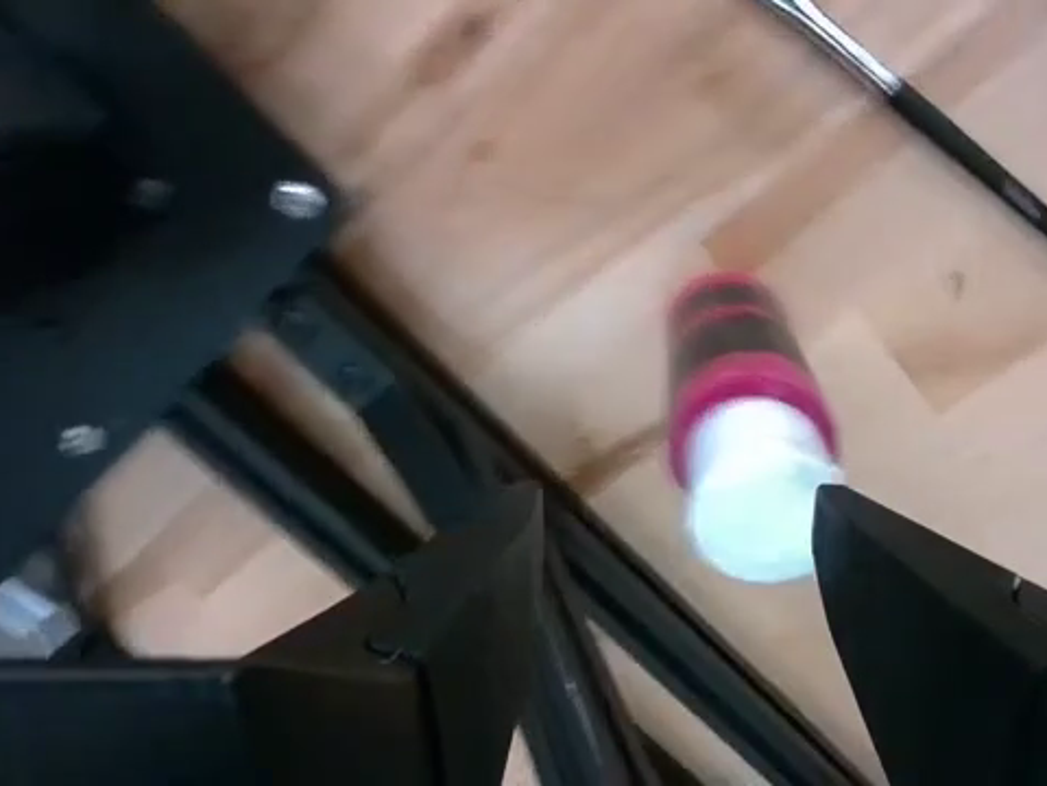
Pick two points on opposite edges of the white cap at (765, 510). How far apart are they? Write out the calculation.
Actual span ~ 3.3 cm
Edge pixels: (765, 398), (765, 581)
Apparent span = 581 - 398 = 183 px
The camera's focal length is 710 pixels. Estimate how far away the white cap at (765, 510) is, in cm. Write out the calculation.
Depth = focal length * actual span / apparent span = 710 * 3.3 / 183 = 12.8 cm
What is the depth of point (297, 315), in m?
0.193
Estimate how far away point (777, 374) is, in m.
0.136
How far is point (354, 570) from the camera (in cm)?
23.5
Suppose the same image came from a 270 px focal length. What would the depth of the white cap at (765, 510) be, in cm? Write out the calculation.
Depth = focal length * actual span / apparent span = 270 * 3.3 / 183 = 4.9 cm
